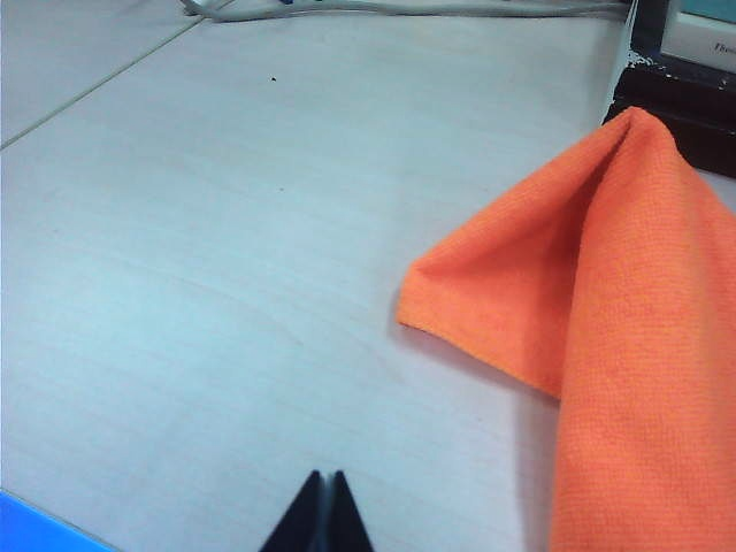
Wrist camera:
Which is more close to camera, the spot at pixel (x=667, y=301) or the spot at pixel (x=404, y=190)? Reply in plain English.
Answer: That's the spot at pixel (x=667, y=301).
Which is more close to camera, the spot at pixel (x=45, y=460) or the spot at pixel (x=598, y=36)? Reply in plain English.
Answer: That's the spot at pixel (x=45, y=460).
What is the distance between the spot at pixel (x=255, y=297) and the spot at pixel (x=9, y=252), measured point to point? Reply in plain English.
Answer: Somewhere around 12.3 centimetres.
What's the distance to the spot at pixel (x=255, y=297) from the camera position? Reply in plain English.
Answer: 24.4 centimetres, roughly.
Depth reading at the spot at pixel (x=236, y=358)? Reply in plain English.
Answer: Maybe 22.2 centimetres.
